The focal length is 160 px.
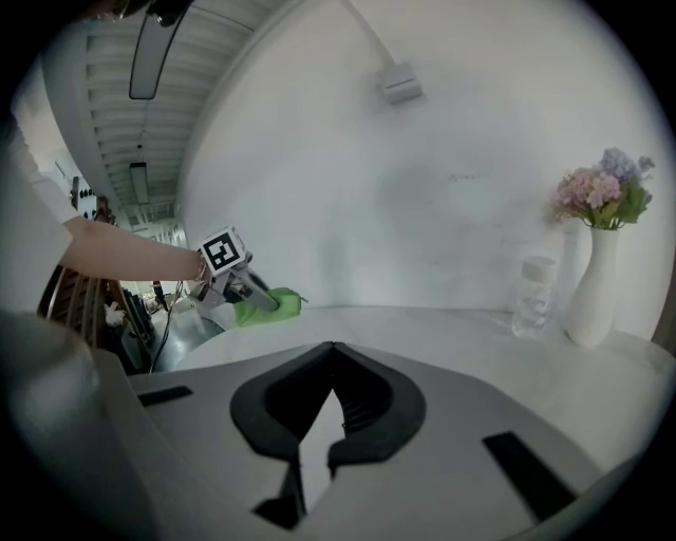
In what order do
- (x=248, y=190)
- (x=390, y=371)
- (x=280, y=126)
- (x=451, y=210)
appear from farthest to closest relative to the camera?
(x=248, y=190)
(x=280, y=126)
(x=451, y=210)
(x=390, y=371)

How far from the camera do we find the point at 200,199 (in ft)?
3.967

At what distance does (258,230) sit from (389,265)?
2.066ft

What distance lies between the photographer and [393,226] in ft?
1.280

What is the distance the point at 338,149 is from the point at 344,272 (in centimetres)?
37.5

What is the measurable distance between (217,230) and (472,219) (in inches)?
58.12

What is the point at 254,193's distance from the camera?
0.679m

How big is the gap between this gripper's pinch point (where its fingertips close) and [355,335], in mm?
289

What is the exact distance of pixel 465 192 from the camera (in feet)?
0.909

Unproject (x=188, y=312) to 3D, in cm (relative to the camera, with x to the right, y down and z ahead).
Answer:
(-398.8, 128.2, 334.9)

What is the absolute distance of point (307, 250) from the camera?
57.6 centimetres

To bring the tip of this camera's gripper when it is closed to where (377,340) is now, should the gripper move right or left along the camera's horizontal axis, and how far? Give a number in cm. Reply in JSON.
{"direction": "right", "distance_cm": 10.2}

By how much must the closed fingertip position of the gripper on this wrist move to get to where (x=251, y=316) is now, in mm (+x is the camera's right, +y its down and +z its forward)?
(-169, 56, 202)

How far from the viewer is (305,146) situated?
1.510ft

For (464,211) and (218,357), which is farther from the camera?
(218,357)

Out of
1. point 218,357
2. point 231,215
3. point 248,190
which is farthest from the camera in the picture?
point 231,215

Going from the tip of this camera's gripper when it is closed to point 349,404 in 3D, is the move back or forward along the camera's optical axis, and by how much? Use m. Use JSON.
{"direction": "back", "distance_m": 0.025}

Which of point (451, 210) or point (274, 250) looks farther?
point (274, 250)

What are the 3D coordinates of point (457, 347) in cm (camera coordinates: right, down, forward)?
(23.4, 15.6, 24.0)

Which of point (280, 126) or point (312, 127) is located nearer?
point (312, 127)

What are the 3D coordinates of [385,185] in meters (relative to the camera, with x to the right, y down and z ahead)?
(0.127, -0.203, 0.371)

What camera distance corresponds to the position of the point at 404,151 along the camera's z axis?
321 millimetres

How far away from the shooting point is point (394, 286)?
0.430m

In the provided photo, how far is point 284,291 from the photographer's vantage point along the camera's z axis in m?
0.349

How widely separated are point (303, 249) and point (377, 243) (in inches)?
11.15

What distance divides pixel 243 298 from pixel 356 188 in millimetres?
388

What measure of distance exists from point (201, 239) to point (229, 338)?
5.213 feet
